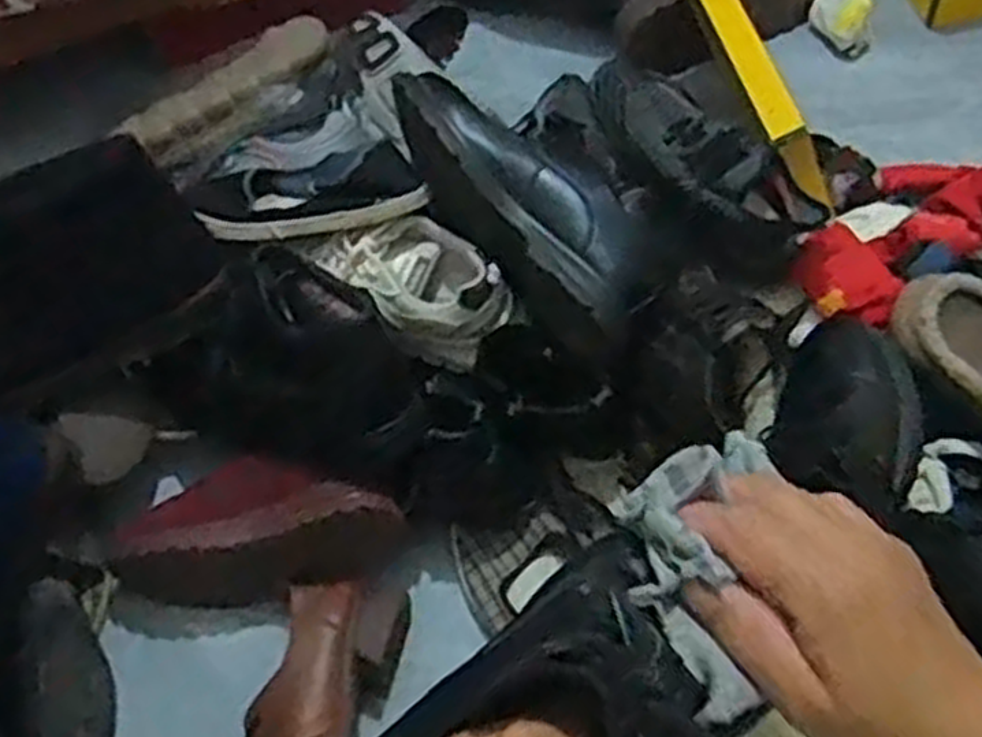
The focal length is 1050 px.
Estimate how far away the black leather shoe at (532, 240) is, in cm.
84.4
